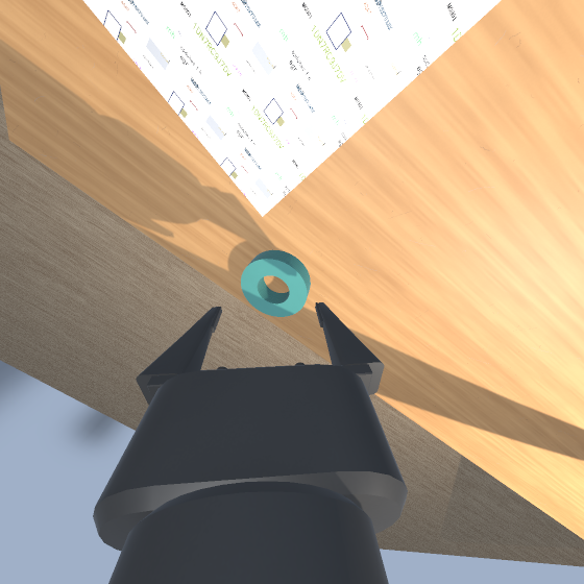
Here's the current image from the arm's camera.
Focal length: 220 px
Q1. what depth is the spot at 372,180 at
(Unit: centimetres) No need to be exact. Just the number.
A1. 16

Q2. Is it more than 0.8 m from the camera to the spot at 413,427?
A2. Yes.

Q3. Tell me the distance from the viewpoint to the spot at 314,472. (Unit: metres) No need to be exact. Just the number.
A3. 0.06

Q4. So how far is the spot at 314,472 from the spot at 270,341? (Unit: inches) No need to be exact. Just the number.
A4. 57

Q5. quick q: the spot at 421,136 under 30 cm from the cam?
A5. Yes.

